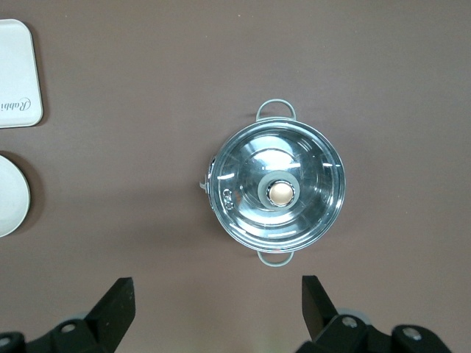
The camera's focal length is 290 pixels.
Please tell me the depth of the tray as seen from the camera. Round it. The z-distance from the camera to the tray is 61 centimetres.
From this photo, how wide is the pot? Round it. To fit around the pot, the fingers should spread 24 centimetres.
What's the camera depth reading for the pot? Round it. The estimated depth of the pot from the camera is 45 centimetres.
